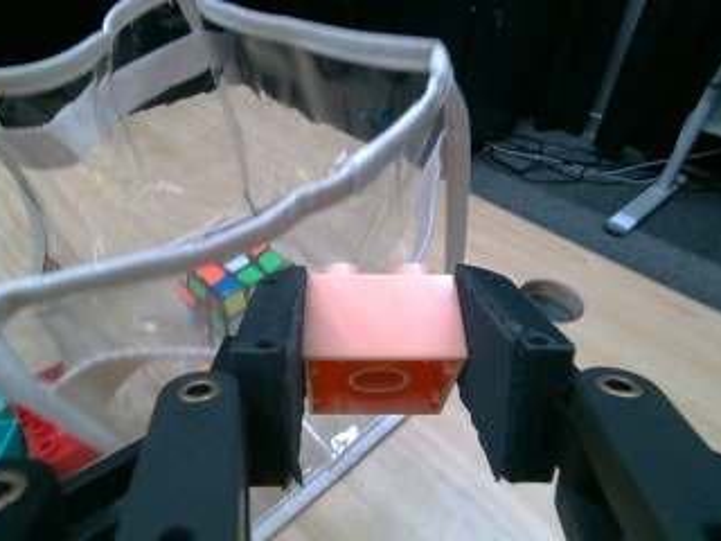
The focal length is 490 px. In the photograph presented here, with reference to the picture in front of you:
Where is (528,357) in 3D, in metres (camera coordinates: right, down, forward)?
(0.024, 0.013, 0.072)

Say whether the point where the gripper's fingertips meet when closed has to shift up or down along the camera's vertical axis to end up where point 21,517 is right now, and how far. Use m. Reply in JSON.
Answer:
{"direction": "down", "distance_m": 0.019}

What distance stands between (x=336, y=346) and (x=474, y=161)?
6.015ft

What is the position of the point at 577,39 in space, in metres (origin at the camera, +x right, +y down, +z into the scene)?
(0.800, -0.852, 1.835)

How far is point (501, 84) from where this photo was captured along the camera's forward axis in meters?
1.718

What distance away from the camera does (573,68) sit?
1905mm

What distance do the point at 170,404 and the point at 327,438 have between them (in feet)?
0.792

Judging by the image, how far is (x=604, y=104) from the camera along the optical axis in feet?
6.462

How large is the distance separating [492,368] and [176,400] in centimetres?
4.9

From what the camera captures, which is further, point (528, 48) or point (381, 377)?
point (528, 48)

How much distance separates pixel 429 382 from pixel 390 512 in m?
0.188

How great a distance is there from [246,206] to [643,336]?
0.342 meters

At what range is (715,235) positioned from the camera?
61.00 inches

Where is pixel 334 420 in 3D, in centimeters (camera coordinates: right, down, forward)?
(-1.6, 9.2, 30.0)

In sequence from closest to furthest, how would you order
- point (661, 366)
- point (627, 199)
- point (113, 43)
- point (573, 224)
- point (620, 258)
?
1. point (113, 43)
2. point (661, 366)
3. point (620, 258)
4. point (573, 224)
5. point (627, 199)

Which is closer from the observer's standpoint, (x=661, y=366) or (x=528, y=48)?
(x=661, y=366)

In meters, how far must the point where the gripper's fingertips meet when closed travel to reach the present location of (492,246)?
0.350

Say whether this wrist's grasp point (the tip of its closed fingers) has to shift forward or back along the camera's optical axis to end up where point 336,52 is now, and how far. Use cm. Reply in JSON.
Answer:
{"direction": "forward", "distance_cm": 9.5}

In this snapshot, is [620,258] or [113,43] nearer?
[113,43]

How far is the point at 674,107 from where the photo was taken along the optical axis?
175.9 centimetres

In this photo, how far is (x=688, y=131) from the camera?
62.29 inches

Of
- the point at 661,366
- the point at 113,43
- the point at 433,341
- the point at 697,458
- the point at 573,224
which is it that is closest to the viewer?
the point at 697,458

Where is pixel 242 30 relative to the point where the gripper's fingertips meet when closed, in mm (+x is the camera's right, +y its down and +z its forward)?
(-64, -128, 131)

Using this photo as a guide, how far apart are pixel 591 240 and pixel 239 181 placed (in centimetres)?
132.5

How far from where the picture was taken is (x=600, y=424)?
0.062m

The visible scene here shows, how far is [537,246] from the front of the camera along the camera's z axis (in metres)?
0.446

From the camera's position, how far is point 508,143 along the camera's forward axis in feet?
6.350
